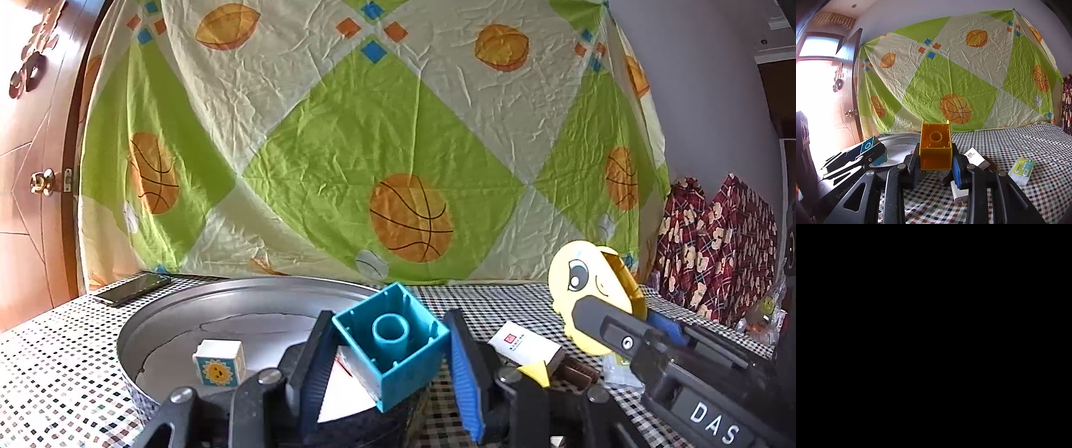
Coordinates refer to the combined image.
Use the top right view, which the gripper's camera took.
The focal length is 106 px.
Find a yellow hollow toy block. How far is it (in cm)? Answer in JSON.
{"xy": [935, 148], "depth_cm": 9.5}
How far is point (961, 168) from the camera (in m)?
0.075
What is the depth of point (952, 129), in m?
0.558
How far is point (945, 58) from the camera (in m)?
0.480
